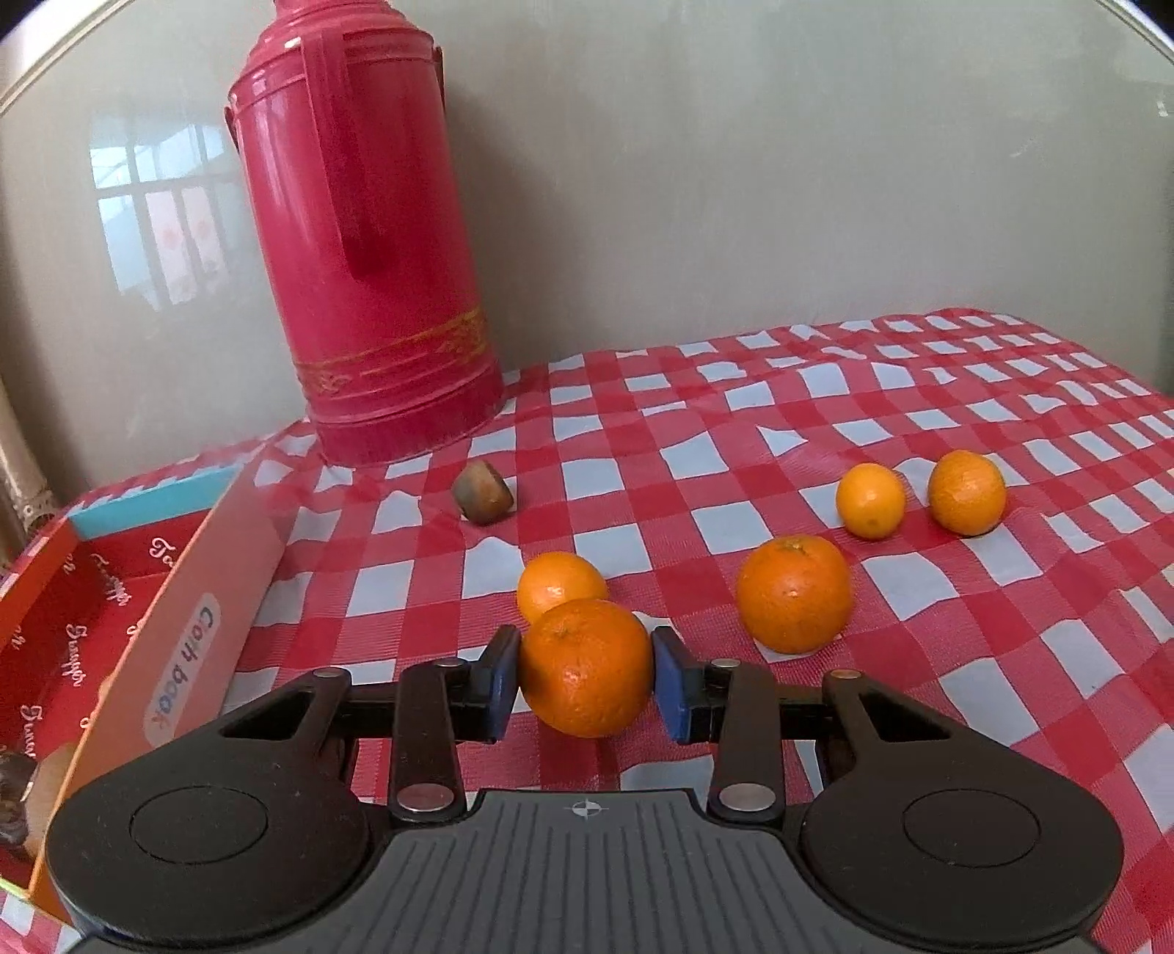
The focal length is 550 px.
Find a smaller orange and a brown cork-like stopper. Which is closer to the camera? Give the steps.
Smaller orange: at (558, 584), depth ~ 18.9 cm
Brown cork-like stopper: at (481, 492), depth ~ 26.1 cm
Depths: 18.9 < 26.1
Closer to the camera: smaller orange
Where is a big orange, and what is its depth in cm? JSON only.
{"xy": [793, 594], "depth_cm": 16.4}
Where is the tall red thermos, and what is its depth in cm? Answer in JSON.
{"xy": [367, 242], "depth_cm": 27.0}
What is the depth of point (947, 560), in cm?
19.6
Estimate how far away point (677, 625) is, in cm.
20.0
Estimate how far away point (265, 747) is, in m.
0.064
